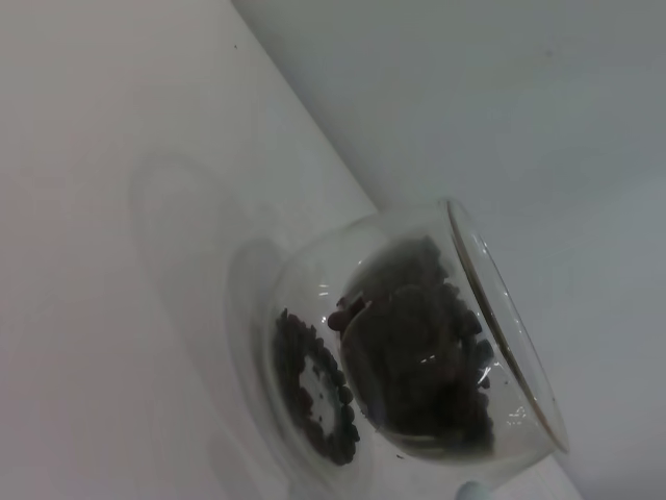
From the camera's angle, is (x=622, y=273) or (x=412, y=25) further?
(x=622, y=273)

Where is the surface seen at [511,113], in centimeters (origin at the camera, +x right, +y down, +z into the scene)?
(13.1, -9.9, 45.1)

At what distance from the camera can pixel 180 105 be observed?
0.797 ft

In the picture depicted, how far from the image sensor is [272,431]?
0.196 meters

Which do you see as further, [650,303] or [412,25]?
[650,303]

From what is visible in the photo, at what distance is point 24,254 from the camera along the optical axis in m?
0.137

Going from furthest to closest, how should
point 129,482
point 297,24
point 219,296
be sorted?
1. point 297,24
2. point 219,296
3. point 129,482

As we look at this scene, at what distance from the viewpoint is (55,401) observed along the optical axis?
0.127 meters

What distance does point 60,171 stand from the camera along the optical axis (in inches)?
6.31

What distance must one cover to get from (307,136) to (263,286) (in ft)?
0.577

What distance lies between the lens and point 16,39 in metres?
0.169

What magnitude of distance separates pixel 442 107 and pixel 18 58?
326 millimetres

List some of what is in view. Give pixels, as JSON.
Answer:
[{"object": "beans", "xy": [417, 359]}]

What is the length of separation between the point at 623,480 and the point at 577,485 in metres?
0.060

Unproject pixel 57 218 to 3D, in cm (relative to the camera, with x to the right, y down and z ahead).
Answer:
(-6.4, -0.8, 15.2)

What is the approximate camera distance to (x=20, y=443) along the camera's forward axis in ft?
0.379

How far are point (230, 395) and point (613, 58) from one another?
1.211 feet

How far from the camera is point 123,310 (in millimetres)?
158
